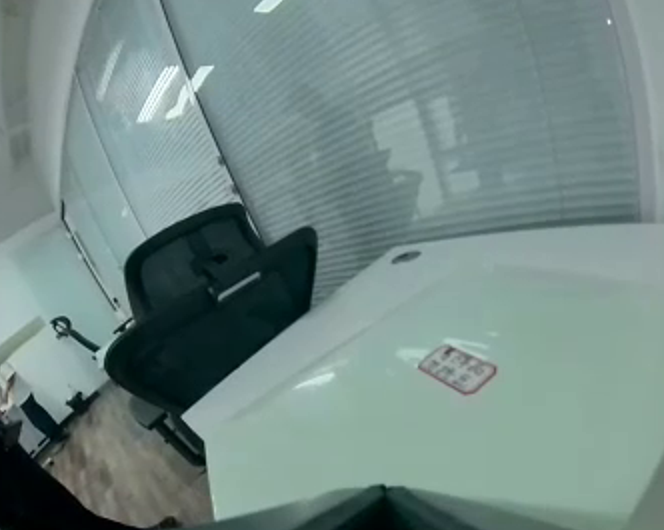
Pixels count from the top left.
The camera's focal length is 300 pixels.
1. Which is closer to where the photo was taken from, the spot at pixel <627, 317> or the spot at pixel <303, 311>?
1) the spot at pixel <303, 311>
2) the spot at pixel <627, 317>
2
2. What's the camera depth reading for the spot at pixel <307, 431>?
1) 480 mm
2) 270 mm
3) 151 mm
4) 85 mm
2
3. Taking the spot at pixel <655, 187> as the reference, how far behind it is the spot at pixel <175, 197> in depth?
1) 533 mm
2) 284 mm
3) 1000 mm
3
